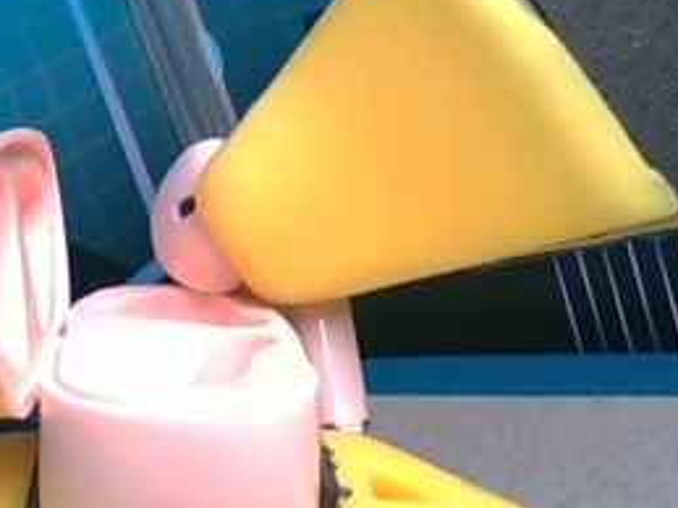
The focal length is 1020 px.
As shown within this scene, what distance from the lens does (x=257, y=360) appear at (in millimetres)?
80

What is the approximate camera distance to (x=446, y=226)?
0.094m

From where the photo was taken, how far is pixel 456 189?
0.306 feet

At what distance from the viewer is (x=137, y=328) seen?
8.2cm

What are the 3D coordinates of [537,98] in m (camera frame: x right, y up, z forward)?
(0.017, 0.013, 0.089)

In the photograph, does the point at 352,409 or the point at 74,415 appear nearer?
the point at 74,415

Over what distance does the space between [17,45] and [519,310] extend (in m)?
0.437

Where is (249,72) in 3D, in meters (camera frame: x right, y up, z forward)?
(-0.074, 0.150, 0.835)

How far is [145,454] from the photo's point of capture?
6.8 cm

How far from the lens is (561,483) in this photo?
2.246 feet

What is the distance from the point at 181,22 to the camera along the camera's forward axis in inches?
32.07

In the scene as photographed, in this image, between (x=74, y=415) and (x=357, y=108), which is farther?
(x=357, y=108)

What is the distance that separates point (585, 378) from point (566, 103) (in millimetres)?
727

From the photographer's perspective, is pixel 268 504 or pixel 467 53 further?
pixel 467 53

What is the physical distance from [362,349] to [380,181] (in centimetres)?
83.9

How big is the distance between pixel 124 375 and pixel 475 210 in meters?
0.037

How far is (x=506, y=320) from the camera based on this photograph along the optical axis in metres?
0.848

